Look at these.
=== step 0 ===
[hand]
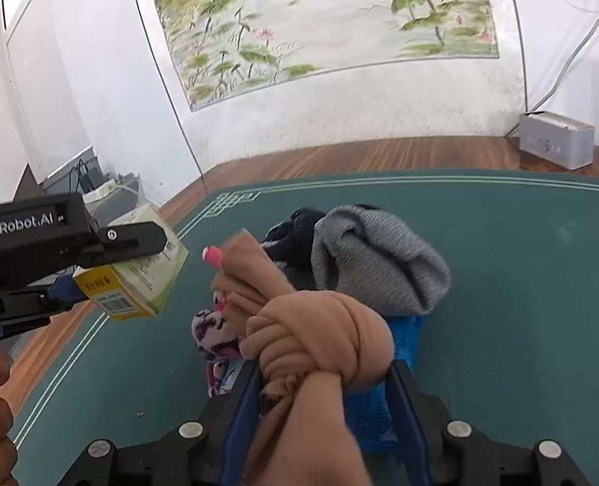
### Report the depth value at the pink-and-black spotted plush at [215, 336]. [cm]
~16.3 centimeters

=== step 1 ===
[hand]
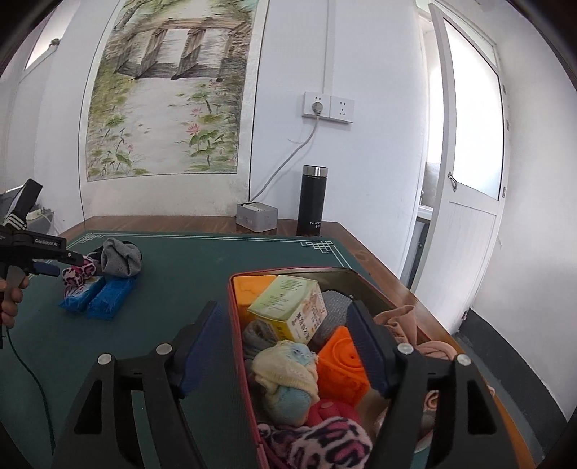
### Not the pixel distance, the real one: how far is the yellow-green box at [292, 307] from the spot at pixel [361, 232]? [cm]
~70.1 centimeters

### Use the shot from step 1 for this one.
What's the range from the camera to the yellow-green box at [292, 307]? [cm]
~17.0 centimeters

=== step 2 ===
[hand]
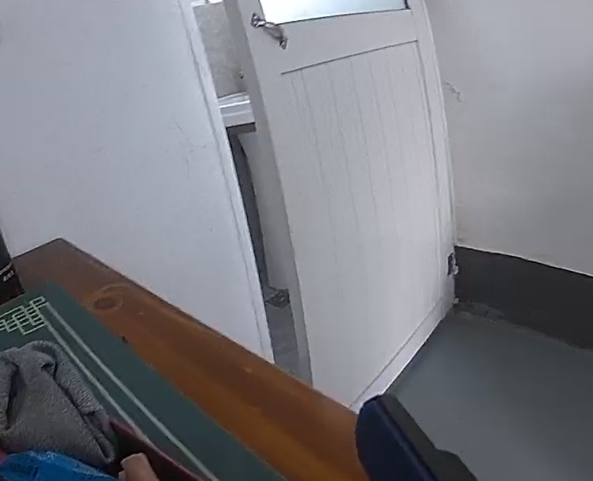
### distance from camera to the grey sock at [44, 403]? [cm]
~21.2 centimeters

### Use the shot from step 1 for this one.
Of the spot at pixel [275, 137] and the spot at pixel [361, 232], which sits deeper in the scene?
The spot at pixel [361, 232]

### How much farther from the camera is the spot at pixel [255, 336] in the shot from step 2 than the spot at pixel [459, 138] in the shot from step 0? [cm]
57.4 centimeters

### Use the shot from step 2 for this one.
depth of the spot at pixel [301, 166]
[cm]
~92.3 centimeters

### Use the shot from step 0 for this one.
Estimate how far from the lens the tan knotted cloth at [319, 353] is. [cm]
~10.2 centimeters

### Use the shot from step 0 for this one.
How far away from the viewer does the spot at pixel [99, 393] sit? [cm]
~21.1 centimeters

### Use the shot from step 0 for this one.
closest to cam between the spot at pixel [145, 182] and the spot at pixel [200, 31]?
The spot at pixel [200, 31]

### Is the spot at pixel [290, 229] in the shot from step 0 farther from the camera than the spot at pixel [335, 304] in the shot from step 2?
No

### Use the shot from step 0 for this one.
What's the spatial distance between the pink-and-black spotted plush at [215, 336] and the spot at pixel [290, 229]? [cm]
~11.5 centimeters

